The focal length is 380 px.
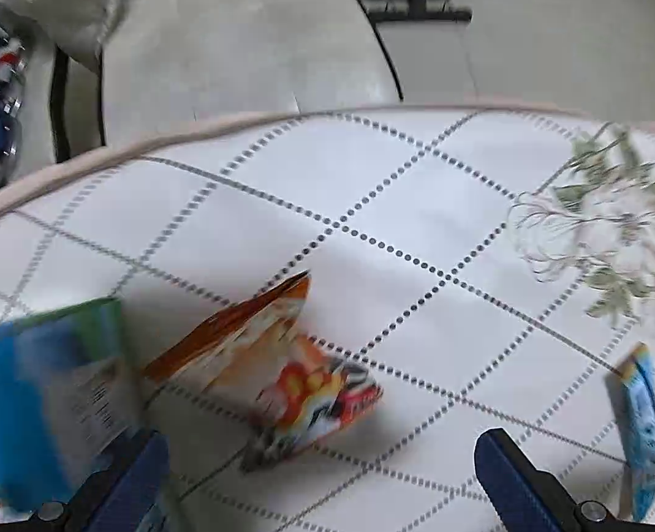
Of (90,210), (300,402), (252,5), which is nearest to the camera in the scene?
(300,402)

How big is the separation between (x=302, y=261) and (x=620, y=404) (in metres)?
0.237

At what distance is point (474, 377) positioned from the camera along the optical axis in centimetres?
18.6

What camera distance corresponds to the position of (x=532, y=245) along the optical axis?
184 millimetres

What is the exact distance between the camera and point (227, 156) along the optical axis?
177mm

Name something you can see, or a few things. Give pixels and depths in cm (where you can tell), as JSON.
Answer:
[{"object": "orange snack bag", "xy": [280, 371]}, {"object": "white patterned tablecloth", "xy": [378, 200], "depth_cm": 18.1}]

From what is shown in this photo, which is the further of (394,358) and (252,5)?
(252,5)

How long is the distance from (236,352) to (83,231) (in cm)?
12.2

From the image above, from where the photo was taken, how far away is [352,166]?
0.179 metres

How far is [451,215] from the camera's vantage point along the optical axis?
0.182 metres

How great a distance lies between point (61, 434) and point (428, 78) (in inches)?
40.04

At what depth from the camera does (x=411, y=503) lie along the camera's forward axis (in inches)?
7.40

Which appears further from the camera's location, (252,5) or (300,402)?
(252,5)

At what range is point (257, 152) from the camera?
17.7 centimetres

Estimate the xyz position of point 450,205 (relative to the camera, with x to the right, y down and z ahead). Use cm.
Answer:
(6.2, -3.2, 18.2)

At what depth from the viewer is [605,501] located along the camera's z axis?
194 millimetres

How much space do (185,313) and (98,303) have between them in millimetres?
45

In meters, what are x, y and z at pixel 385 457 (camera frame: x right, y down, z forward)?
(0.033, 0.104, 0.186)
